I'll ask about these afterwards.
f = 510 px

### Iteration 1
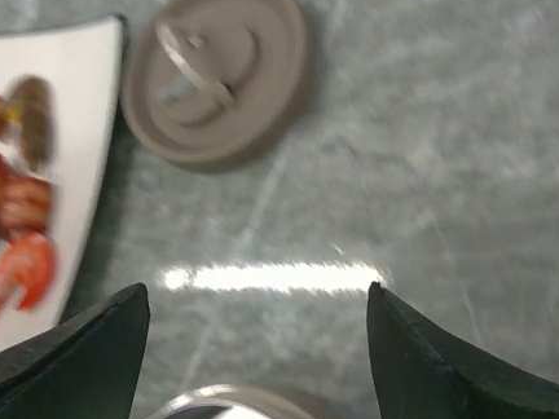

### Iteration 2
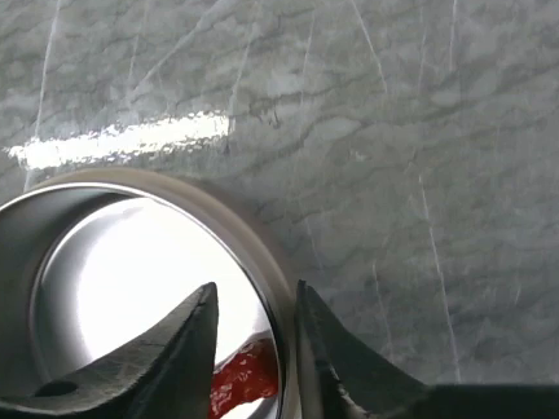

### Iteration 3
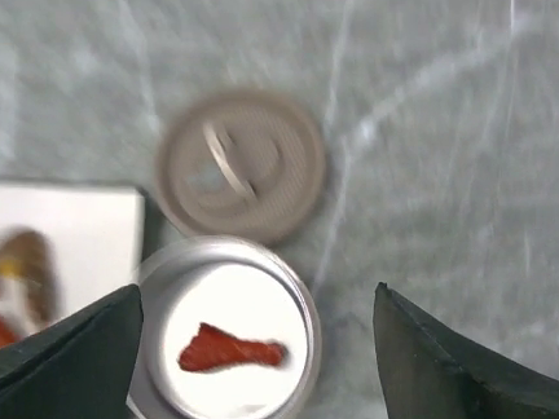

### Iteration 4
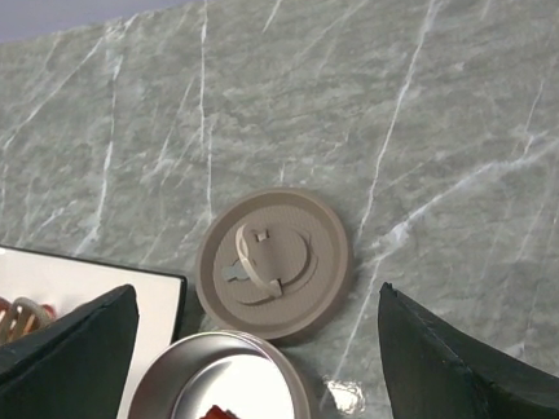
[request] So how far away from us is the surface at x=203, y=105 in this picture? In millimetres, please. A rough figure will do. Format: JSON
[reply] {"result_mm": 469}
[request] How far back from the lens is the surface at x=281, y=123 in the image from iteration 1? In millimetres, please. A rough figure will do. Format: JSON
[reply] {"result_mm": 266}
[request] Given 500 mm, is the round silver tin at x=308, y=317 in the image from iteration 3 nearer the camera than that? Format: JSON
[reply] {"result": true}
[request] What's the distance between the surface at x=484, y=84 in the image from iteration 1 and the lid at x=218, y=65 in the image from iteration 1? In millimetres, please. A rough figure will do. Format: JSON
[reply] {"result_mm": 138}
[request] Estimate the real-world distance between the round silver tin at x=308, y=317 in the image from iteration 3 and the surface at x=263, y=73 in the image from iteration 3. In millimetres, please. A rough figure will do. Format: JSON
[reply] {"result_mm": 184}
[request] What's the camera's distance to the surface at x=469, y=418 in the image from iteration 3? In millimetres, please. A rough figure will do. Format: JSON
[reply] {"result_mm": 74}
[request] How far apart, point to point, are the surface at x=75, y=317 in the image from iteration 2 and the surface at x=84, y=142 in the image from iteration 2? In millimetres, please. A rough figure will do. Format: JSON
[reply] {"result_mm": 68}
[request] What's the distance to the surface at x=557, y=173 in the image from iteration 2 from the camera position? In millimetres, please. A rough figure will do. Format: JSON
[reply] {"result_mm": 178}
